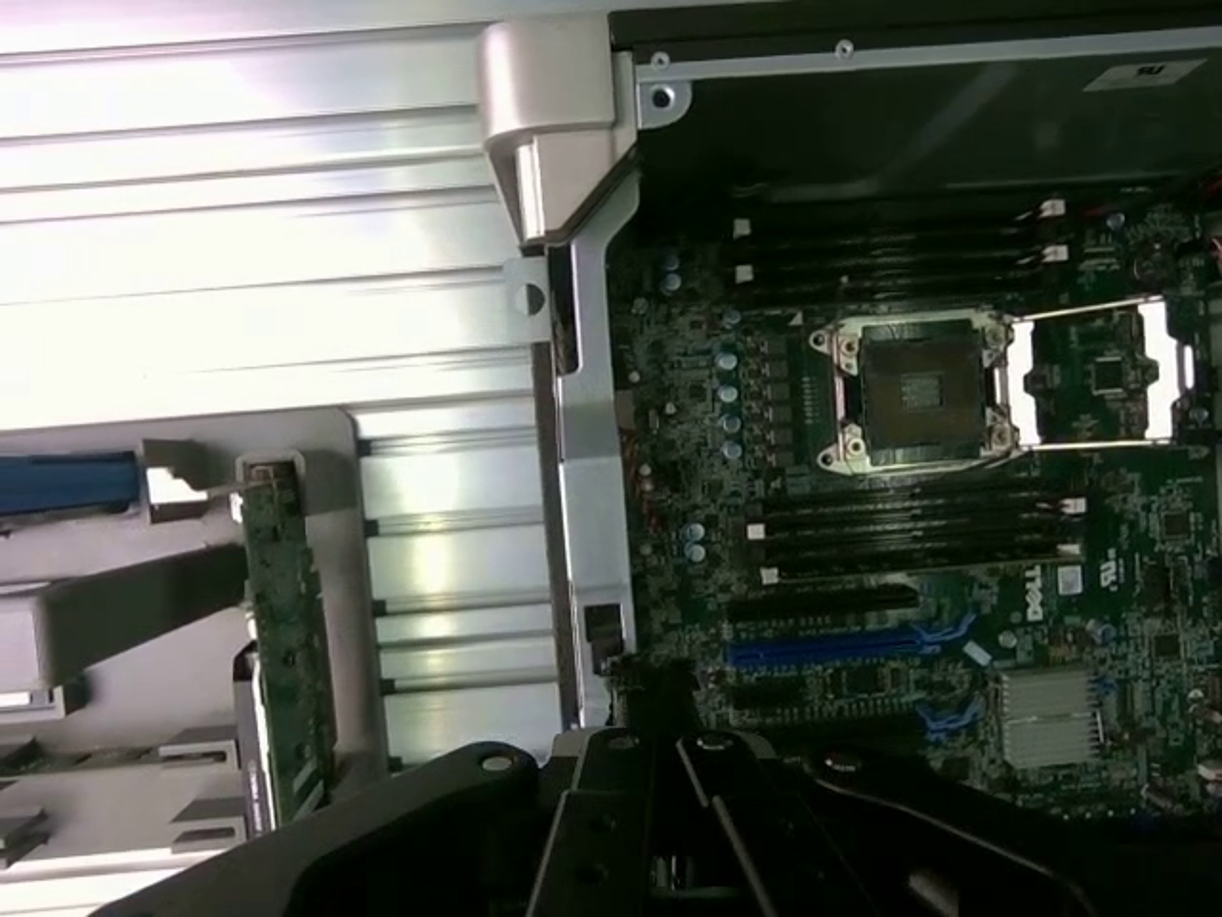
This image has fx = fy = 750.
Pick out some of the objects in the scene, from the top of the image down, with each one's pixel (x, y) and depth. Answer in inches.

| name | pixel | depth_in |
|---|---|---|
| green computer motherboard | [913, 480] | 13.9 |
| blue plastic part | [107, 480] | 12.1 |
| blue plastic part | [907, 640] | 13.7 |
| blue plastic part | [938, 726] | 13.6 |
| green computer motherboard | [287, 747] | 11.9 |

